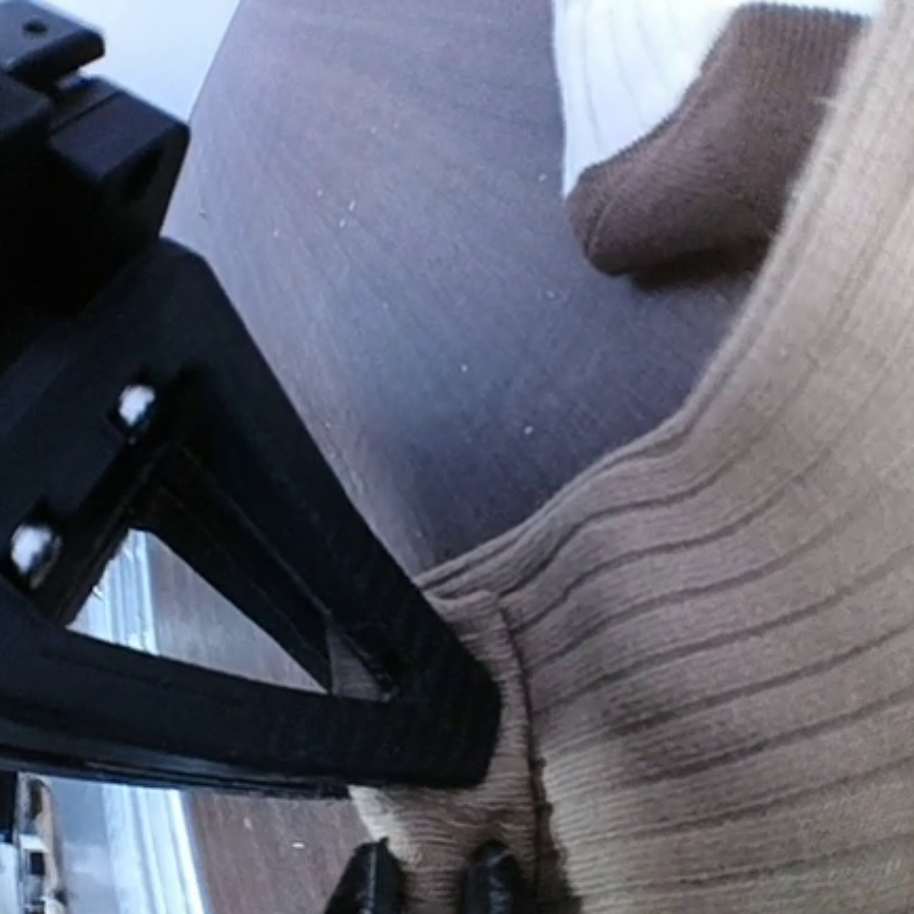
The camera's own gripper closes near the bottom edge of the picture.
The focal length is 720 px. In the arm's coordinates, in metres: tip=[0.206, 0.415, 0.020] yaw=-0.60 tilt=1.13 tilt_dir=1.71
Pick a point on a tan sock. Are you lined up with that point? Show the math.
Tan sock: pixel (788, 630)
Spot straight below the gripper: (500, 861)
Error right in the picture ≈ 0.053 m
Error up in the picture ≈ 0.029 m
Picture right, in the arm's axes = (cos(yaw), sin(yaw)) = (cos(-0.60), sin(-0.60)) = (0.825, -0.565)
Picture up, in the arm's axes = (-sin(yaw), cos(yaw)) = (0.565, 0.825)
Move = error right * picture right + error up * picture up = 0.053 * (0.825, -0.565) + 0.029 * (0.565, 0.825) = (0.060, -0.006) m
Target = tip + move = (0.206, 0.415) + (0.060, -0.006) = (0.266, 0.409) m
Distance to move = sqrt(0.060^2 + (-0.006)^2) = 0.060 m
Lined up (within 0.02 m)? 0.060 >= 0.02, so no
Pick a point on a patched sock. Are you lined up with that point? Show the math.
Patched sock: pixel (696, 89)
Spot straight below the gripper: (500, 861)
Error right in the picture ≈ 0.060 m
Error up in the picture ≈ 0.091 m
Picture right, in the arm's axes = (cos(yaw), sin(yaw)) = (cos(-0.60), sin(-0.60)) = (0.825, -0.565)
Picture up, in the arm's axes = (-sin(yaw), cos(yaw)) = (0.565, 0.825)
Move = error right * picture right + error up * picture up = 0.060 * (0.825, -0.565) + 0.091 * (0.565, 0.825) = (0.101, 0.041) m
Target = tip + move = (0.206, 0.415) + (0.101, 0.041) = (0.307, 0.456) m
Distance to move = sqrt(0.101^2 + 0.041^2) = 0.109 m
Lined up (within 0.02 m)? 0.109 >= 0.02, so no
